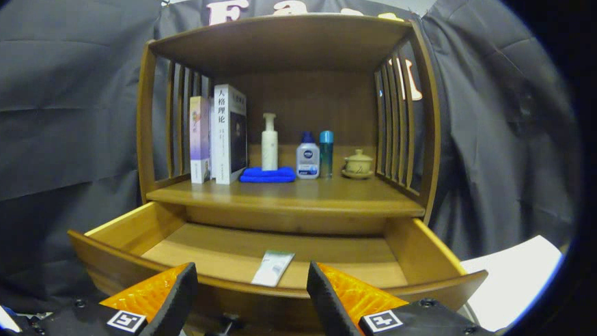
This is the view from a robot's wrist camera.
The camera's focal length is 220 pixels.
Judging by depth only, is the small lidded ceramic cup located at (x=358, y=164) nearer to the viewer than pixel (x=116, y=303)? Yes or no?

No.

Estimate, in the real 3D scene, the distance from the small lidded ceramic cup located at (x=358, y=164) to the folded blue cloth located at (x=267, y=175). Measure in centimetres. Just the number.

22.6

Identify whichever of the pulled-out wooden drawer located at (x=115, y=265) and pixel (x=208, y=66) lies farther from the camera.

pixel (x=208, y=66)

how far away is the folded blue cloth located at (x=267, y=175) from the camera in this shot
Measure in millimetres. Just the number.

512

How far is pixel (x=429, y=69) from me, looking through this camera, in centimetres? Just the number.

29.8

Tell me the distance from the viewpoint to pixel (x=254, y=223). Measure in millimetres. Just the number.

465

